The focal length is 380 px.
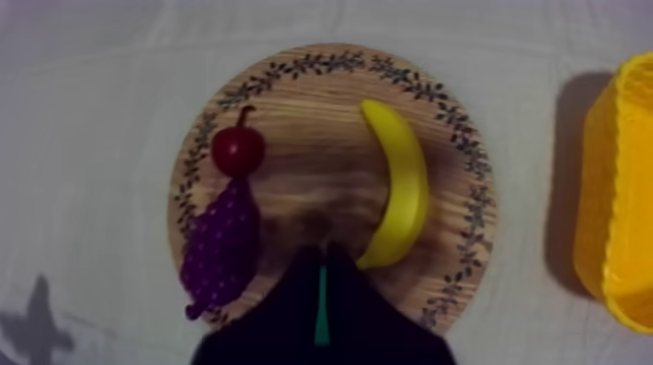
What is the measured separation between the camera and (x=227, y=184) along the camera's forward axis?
12.74 inches

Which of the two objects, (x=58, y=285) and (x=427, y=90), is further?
(x=58, y=285)

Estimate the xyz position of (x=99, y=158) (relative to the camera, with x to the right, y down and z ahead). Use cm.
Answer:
(-27.8, -3.0, 37.8)

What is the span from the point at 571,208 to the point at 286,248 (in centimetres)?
26.7

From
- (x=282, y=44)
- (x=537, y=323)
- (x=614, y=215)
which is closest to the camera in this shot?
(x=614, y=215)

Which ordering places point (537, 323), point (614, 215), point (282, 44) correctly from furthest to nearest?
point (282, 44) → point (537, 323) → point (614, 215)

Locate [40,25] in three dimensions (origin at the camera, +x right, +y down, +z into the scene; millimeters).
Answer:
(-476, -254, 427)

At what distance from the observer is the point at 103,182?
1.227 ft

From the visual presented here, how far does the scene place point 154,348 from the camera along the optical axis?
0.347m

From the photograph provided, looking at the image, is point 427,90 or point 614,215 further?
point 427,90

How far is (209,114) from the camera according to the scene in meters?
0.349

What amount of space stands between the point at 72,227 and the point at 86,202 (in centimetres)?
4.2

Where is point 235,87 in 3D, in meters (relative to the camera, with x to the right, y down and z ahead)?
(-0.098, -0.093, 0.347)

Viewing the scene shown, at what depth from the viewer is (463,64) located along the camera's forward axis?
12.95 inches

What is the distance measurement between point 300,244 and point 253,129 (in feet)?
0.363

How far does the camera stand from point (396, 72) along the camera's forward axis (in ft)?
1.064

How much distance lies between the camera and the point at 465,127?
1.019ft

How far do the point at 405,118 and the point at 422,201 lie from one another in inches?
3.00

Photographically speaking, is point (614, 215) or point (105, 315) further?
point (105, 315)

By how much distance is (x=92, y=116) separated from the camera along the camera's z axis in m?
0.386

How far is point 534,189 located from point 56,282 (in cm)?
55.6

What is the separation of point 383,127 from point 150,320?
0.310 m

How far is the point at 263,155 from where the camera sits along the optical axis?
343 millimetres
